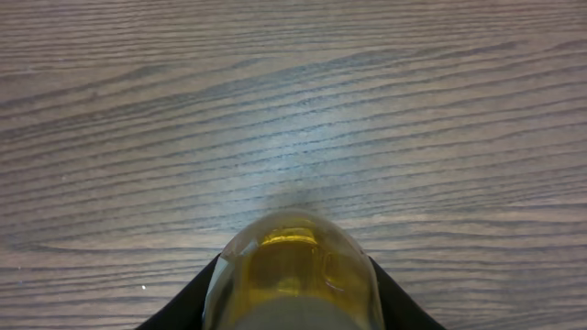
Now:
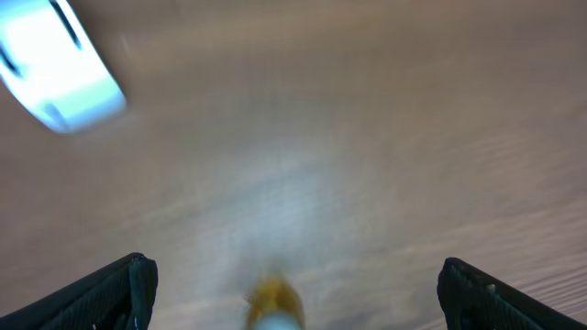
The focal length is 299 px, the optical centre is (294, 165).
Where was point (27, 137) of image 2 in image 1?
out of view
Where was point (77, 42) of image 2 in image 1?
out of view
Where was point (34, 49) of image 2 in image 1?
out of view
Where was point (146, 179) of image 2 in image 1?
[105, 32]
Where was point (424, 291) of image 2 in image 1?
[525, 276]
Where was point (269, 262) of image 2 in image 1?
[280, 189]
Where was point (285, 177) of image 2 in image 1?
[326, 59]
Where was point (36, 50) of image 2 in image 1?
out of view
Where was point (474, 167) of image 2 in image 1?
out of view
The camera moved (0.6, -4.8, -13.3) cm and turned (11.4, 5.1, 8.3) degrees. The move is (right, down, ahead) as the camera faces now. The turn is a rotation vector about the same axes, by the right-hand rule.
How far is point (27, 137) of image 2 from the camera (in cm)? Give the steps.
Match in image 1: out of view, so can't triangulate
Estimated depth ≈ 35.6 cm
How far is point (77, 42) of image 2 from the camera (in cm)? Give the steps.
Match in image 1: out of view, so can't triangulate
Estimated depth ≈ 31.9 cm
